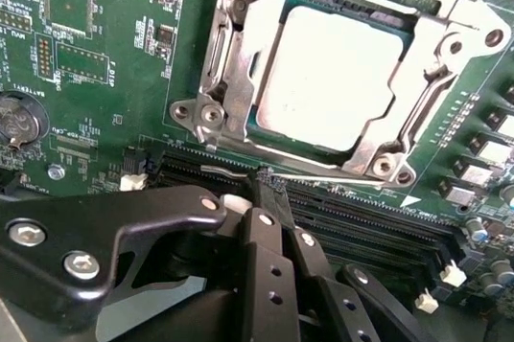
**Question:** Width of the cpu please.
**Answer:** around 0.043 m

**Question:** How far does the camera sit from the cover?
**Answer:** around 0.133 m

